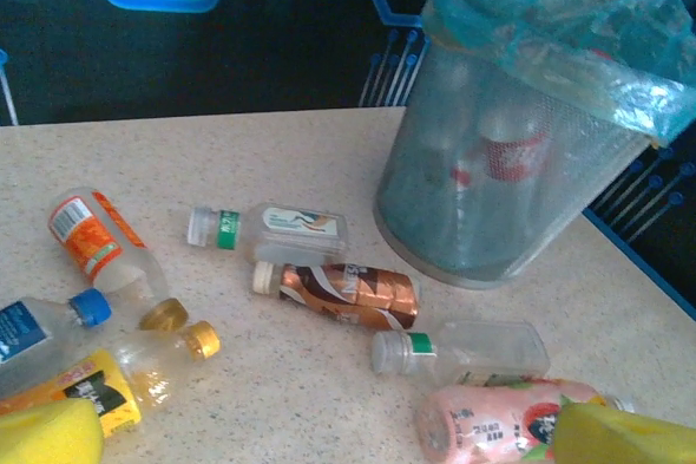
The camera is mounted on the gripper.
Q1. If I jog the gripper right, will it be heading away from the orange-label bottle near 94,235? Yes or no?
A1. Yes.

Q2. Please indicate whether the gripper jaws are to the right or left of the bin near 507,152 in the image.
A2. Left.

Q3. Relative to the photo, should the bin near 507,152 be pushed down or up so it arrives at the orange-label bottle near 94,235?
A3. Down.

